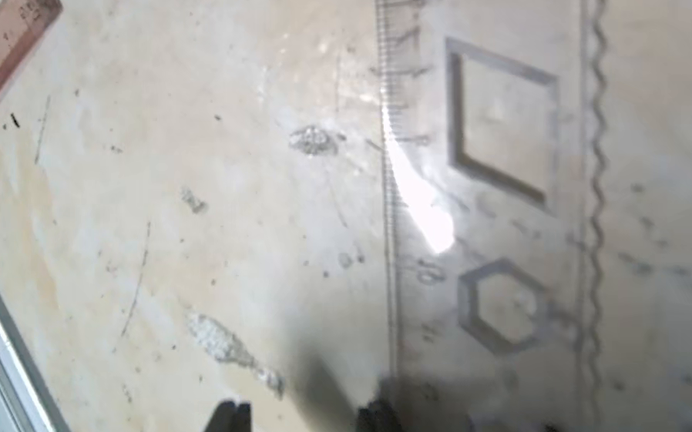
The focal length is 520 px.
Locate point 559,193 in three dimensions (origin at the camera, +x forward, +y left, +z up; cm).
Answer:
(7.7, -3.0, 0.4)

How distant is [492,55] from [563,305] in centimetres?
3.5

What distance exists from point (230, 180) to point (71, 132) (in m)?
0.051

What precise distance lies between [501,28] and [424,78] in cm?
1.3

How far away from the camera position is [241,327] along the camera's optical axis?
0.112 m

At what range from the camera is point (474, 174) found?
0.268 feet

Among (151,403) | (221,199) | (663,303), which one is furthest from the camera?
(151,403)

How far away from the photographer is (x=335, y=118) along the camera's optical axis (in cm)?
8.9

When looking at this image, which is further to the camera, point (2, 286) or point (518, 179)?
point (2, 286)

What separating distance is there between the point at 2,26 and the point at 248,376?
0.106 m

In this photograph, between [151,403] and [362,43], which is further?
[151,403]

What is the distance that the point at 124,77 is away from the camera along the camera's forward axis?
0.109 m

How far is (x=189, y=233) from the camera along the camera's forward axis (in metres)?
0.112

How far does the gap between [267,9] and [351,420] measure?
0.241 ft

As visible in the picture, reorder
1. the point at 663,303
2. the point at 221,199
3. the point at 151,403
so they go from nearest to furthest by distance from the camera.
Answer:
the point at 663,303 < the point at 221,199 < the point at 151,403

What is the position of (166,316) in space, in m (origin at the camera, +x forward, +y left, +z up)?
(0.122, 0.042, -0.021)

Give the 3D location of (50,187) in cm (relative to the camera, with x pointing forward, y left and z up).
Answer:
(13.1, 7.9, 0.7)

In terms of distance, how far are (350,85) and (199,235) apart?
0.047 metres

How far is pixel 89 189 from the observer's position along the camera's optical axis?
0.407 feet

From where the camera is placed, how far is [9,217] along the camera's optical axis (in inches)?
5.66

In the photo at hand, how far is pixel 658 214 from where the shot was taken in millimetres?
73

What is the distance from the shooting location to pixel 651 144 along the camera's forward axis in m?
0.071

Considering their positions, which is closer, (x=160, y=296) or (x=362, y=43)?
(x=362, y=43)
